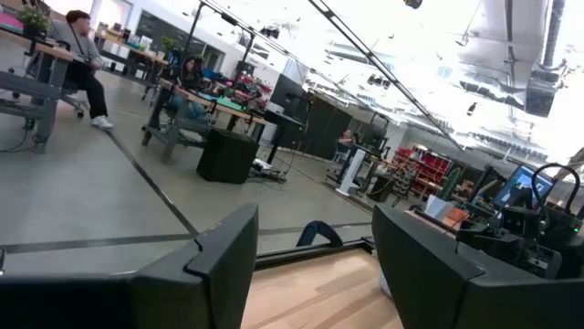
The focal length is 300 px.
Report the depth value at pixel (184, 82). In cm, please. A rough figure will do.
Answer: I'd estimate 334 cm.
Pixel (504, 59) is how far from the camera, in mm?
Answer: Close to 3709 mm.
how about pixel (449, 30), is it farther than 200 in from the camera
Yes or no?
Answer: no
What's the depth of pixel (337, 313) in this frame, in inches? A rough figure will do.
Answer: It's roughly 18 in from the lens.
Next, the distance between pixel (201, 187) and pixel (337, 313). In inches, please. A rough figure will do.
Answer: I'd say 111 in.
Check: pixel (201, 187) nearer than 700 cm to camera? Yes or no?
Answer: yes
